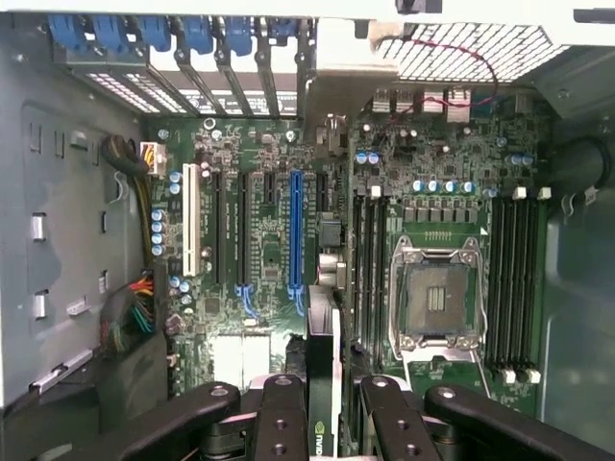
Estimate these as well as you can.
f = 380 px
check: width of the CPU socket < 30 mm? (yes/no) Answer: No.
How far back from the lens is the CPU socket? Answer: Roughly 312 mm.
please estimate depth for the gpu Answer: Roughly 126 mm.
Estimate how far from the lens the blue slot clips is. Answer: Roughly 177 mm.
